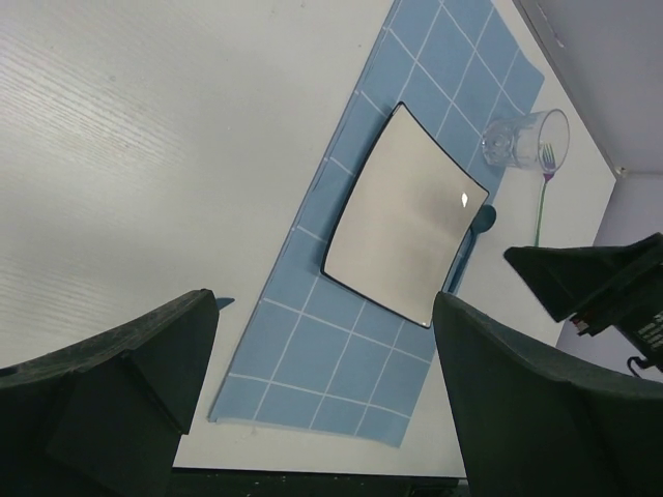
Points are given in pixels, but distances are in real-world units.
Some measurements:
I want to know how far the spot at pixel [142, 81] is from the spot at pixel [384, 252].
30.6 centimetres
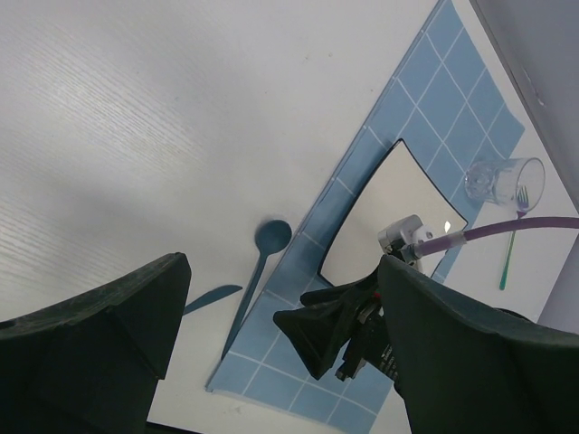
I want to know how far the spot at pixel [467, 67] is from the spot at pixel [446, 297].
56.4 centimetres
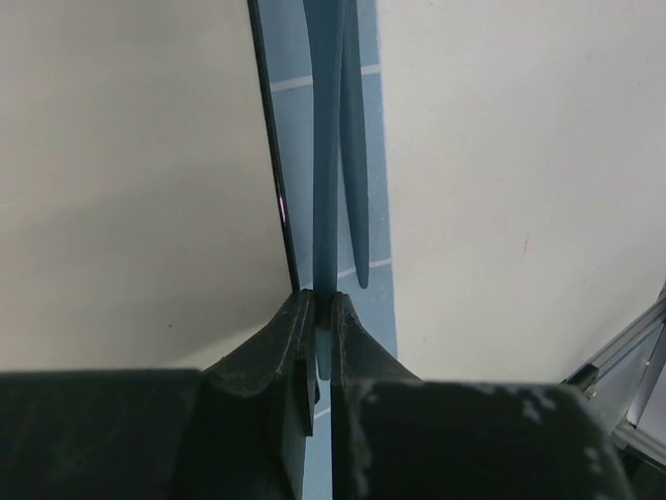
I want to know how far the spot at pixel [249, 257] is from the spot at pixel [275, 55].
6.4 centimetres
